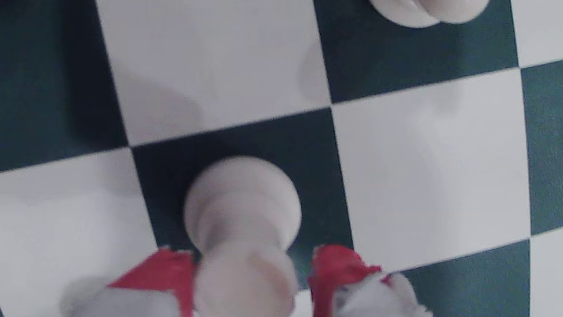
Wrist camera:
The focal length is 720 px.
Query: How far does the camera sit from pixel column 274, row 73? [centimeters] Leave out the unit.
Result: 12.5
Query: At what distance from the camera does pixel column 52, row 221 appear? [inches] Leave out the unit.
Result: 5.2
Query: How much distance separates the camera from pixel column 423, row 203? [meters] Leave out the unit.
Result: 0.135
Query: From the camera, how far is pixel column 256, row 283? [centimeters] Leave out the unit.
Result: 10.3
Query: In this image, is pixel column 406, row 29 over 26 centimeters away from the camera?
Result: no
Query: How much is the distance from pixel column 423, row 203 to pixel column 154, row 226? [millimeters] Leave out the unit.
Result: 51
